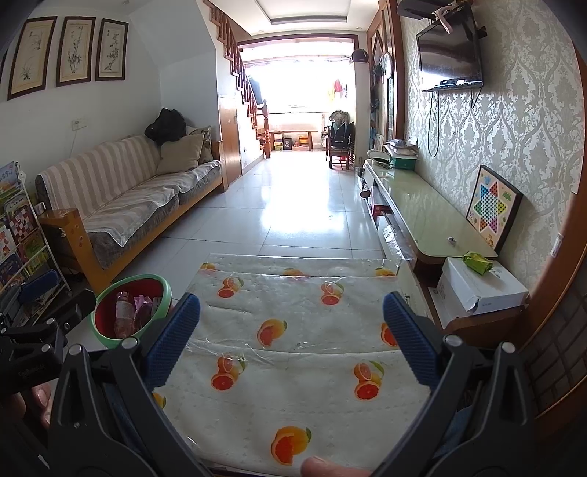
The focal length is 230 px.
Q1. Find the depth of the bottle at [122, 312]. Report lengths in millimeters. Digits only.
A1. 423

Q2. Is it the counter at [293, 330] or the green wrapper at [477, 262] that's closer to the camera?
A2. counter

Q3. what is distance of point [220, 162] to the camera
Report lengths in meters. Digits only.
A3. 2.302

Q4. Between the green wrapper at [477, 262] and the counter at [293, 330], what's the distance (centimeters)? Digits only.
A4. 63.7

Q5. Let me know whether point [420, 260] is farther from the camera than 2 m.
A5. nope

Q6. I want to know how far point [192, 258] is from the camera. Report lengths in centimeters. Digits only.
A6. 136.7

